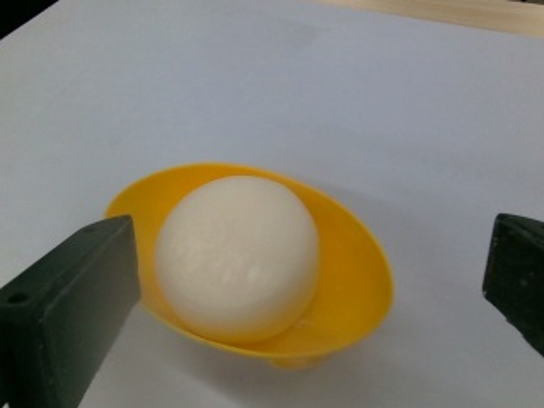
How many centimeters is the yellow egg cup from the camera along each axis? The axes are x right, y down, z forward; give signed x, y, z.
(2.9, 3.9, 14.5)
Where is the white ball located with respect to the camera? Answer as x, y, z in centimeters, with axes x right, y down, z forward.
(-1.4, 1.5, 14.0)
